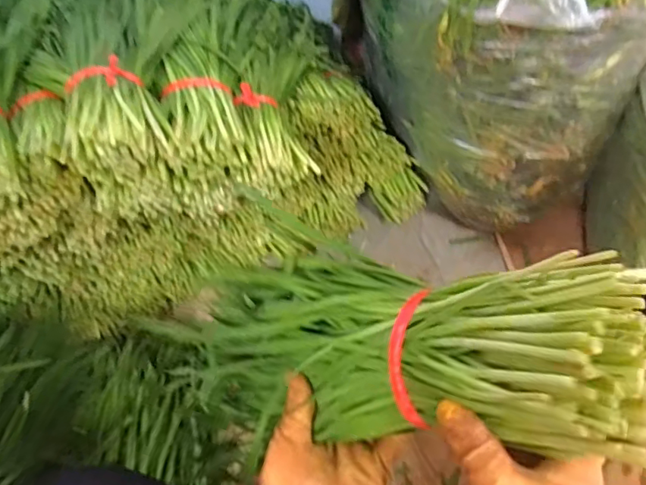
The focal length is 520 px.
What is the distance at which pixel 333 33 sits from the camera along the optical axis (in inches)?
41.09

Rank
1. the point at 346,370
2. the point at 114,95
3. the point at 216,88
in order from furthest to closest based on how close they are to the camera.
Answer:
the point at 216,88 > the point at 114,95 > the point at 346,370

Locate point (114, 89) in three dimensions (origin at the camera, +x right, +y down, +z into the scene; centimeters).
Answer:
(-23.1, -17.1, 56.5)

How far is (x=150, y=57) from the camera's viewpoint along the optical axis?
0.643 meters

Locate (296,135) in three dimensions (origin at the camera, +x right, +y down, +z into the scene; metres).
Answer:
(-0.041, -0.170, 0.808)

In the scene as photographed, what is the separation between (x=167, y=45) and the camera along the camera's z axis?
66.7cm

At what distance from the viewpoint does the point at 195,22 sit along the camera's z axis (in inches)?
27.81

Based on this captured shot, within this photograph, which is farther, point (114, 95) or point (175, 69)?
point (175, 69)

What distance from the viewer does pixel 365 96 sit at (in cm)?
82.0

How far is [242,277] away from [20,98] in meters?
0.373

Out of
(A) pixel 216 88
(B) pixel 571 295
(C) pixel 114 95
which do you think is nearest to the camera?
(B) pixel 571 295

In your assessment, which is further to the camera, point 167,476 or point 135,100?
point 167,476

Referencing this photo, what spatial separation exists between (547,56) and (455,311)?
0.467m

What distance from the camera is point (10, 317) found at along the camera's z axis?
0.719 meters

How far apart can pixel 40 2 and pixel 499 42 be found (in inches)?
24.20

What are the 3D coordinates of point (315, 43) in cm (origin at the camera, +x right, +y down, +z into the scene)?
(-1.3, -33.0, 84.1)

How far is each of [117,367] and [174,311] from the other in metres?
0.187

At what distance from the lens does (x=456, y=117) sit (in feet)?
2.533

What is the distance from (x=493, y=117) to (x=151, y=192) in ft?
1.560

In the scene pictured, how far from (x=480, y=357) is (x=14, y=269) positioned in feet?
2.200

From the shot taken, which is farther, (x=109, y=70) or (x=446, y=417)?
(x=109, y=70)

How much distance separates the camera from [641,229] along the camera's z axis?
2.401 feet

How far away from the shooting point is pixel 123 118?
1.811 feet
